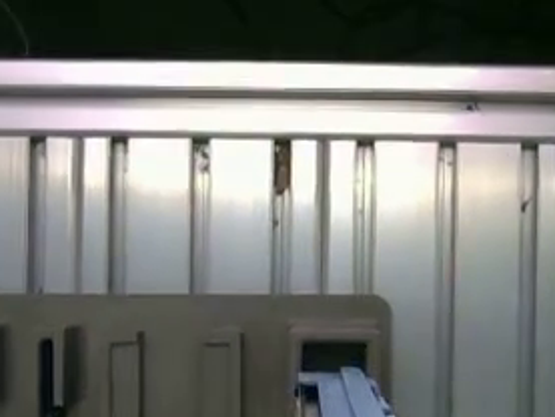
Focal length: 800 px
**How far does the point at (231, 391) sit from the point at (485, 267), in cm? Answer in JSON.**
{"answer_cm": 14}

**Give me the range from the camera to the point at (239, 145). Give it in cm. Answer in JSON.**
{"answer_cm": 39}

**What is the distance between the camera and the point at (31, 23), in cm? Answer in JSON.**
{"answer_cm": 125}

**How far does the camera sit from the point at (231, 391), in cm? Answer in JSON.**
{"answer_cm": 37}

